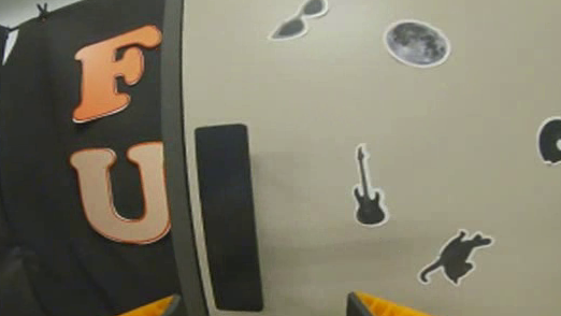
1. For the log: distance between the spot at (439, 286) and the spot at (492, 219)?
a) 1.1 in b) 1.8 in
b)
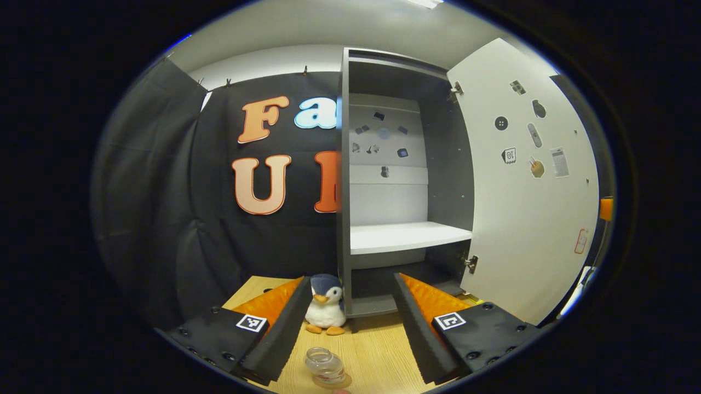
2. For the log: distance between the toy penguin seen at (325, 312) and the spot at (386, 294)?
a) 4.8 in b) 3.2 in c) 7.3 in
c)
